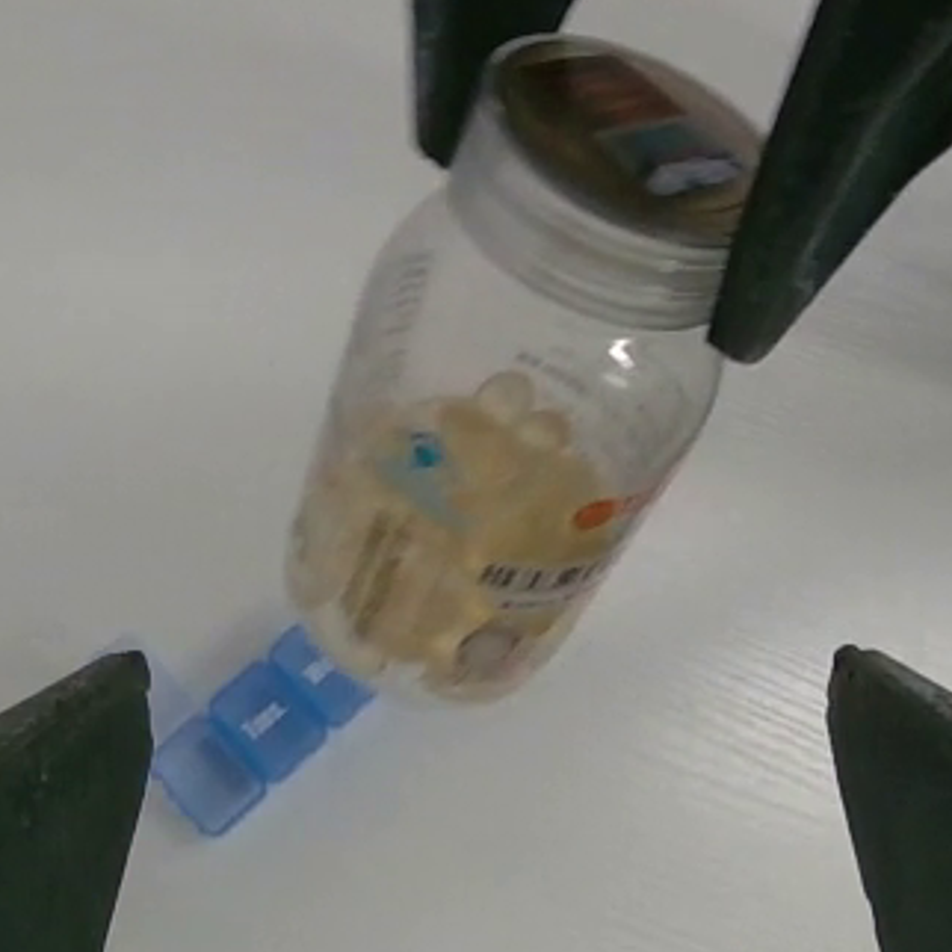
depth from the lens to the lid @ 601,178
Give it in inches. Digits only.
5.2
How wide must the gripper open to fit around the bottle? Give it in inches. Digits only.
1.9
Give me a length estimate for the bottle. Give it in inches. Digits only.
4.0
